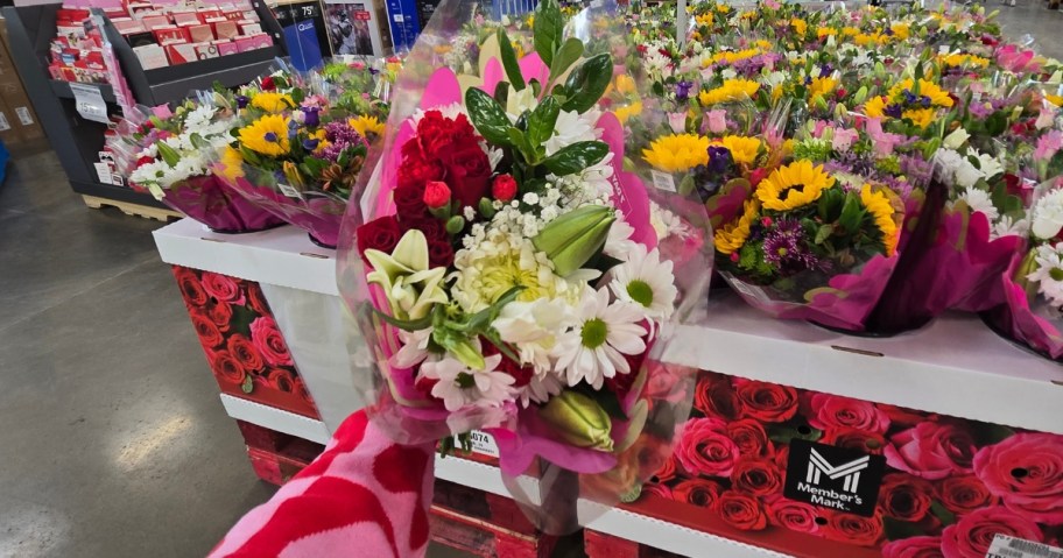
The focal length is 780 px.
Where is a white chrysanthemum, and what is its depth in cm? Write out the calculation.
Location: (599, 339)
Opposite edges: (569, 385), (625, 302)
Size in the image = sqrt((625 - 569)**2 + (385 - 302)**2) = 100 px
Actual size ~ 6.5 cm
Distance from the camera = focal length * actual size / size in the image = 780 * 6.5 / 100 = 50.7 cm
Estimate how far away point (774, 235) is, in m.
0.73
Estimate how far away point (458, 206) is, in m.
0.53
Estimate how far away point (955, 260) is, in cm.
74.0
